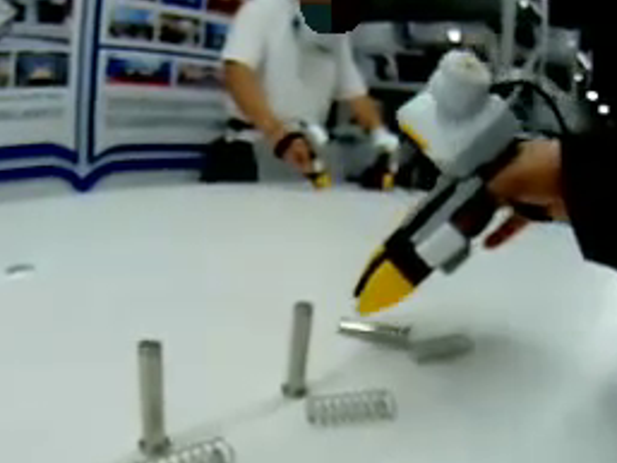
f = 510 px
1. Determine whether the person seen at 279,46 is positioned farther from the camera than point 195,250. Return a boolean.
true
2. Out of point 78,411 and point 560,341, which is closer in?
point 78,411
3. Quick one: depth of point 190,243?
67.0 centimeters
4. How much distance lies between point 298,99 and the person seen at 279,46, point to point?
17.7 centimeters
